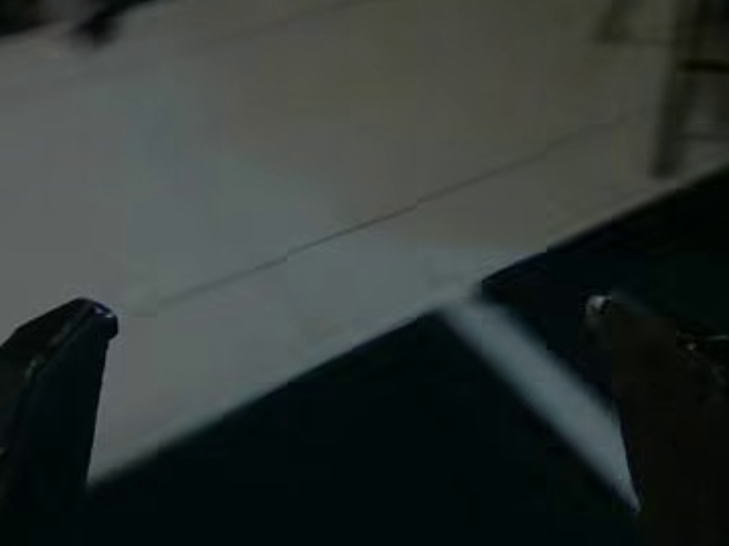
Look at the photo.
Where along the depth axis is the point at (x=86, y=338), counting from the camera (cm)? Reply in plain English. The estimated depth of the point at (x=86, y=338) from the camera is 9.3 centimeters.
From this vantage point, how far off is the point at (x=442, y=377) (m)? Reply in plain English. The point at (x=442, y=377) is at a depth of 1.040 meters.
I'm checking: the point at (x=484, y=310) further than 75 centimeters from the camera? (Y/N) Y.
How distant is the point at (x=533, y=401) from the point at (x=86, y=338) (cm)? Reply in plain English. Taking depth into account, the point at (x=86, y=338) and the point at (x=533, y=401) are 97.5 centimeters apart.
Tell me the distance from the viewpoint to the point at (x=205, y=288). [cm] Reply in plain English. The point at (x=205, y=288) is at a depth of 110.1 centimeters.
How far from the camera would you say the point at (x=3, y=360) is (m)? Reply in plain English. The range from the camera to the point at (x=3, y=360) is 0.088 meters.
